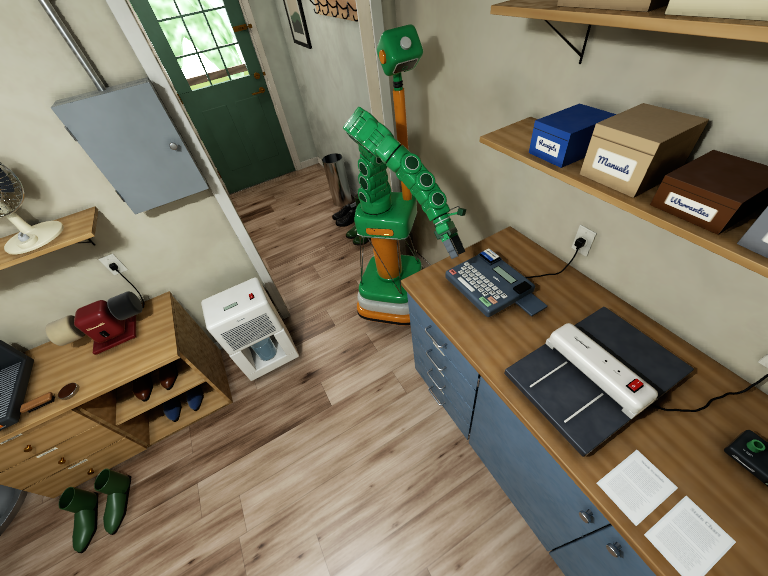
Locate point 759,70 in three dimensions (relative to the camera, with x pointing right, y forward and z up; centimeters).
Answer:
(79.5, 70.6, 46.0)

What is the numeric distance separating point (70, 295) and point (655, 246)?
255.6 cm

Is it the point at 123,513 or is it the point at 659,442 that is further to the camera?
the point at 123,513

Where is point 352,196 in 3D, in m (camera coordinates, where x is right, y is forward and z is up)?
(-0.339, 3.593, 0.986)

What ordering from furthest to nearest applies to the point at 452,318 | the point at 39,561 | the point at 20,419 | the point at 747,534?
the point at 39,561 → the point at 20,419 → the point at 452,318 → the point at 747,534

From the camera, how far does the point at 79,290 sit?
1.72 metres

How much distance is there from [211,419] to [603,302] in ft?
7.11

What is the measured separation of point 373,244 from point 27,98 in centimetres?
155.6

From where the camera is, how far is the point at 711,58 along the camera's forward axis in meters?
0.76

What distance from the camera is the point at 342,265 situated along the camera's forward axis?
112.33 inches

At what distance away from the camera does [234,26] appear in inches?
120.92

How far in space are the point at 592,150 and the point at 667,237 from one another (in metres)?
0.39

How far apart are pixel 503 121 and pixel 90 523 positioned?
2743mm

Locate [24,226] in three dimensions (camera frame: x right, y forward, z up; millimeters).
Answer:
(-1449, 1344, 248)

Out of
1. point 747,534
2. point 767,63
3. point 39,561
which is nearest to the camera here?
point 767,63

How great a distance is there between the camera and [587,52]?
98.0 centimetres

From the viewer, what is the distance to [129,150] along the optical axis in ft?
4.54

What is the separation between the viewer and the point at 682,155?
2.730 feet

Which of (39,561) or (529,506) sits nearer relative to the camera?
(529,506)

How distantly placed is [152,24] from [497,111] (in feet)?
10.46

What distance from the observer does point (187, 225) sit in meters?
1.78

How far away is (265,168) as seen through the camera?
3.97 meters

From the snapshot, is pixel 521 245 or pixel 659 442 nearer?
pixel 659 442
